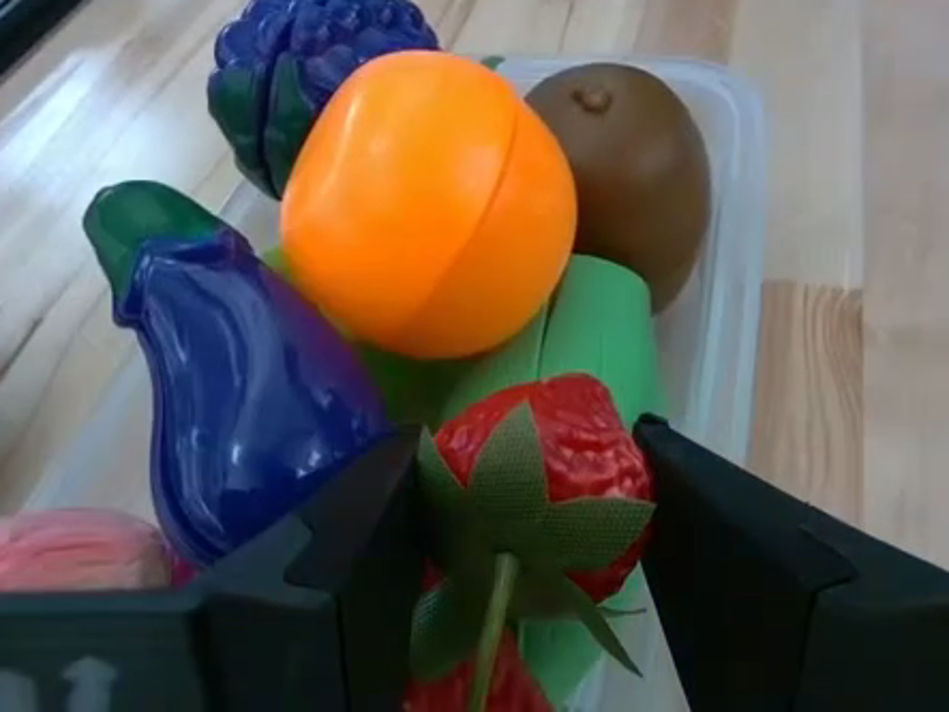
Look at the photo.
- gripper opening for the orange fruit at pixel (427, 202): 5.0cm
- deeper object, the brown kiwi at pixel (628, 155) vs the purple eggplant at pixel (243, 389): the brown kiwi
